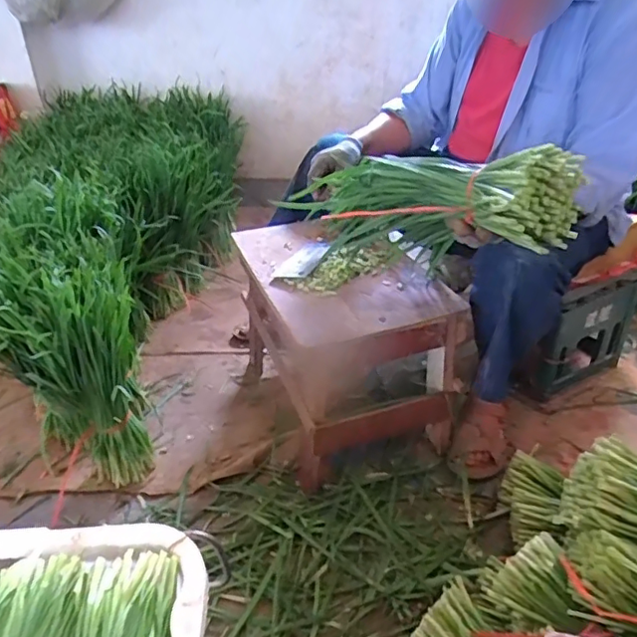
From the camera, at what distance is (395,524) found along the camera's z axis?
3.324 feet

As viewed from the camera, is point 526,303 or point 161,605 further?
point 526,303

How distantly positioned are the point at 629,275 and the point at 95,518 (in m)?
1.205

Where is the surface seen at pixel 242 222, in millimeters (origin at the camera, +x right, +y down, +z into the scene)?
(-321, -405, 2403)

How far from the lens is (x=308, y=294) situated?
3.494 ft

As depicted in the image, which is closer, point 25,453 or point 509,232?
point 509,232

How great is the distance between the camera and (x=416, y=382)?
1188 millimetres

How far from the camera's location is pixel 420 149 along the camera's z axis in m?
1.446

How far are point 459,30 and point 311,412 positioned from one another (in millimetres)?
944

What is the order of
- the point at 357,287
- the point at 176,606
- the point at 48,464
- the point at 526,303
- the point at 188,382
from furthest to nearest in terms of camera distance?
the point at 188,382 → the point at 48,464 → the point at 357,287 → the point at 526,303 → the point at 176,606

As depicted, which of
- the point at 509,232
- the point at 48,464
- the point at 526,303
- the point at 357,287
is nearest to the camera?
the point at 509,232

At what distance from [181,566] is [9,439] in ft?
2.906

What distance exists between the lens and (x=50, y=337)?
95.8 centimetres

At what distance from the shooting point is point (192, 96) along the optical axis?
2.402 m

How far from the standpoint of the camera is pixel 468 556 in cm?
95.2

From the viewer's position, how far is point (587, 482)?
0.707 metres

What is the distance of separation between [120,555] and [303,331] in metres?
0.459

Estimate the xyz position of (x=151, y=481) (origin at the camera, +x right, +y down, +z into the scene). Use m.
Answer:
(-0.347, 0.339, 1.188)

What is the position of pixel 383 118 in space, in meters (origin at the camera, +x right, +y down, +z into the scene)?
(0.152, -0.467, 1.333)

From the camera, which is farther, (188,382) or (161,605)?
(188,382)

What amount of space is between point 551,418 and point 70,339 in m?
0.985

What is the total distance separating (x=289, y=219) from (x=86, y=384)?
2.012ft

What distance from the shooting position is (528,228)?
662 mm
